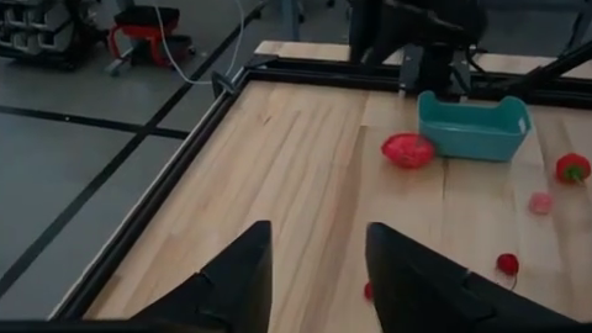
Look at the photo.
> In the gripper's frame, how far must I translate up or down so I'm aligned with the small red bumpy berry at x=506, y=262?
19.5 cm down
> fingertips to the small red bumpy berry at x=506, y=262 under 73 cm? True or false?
True
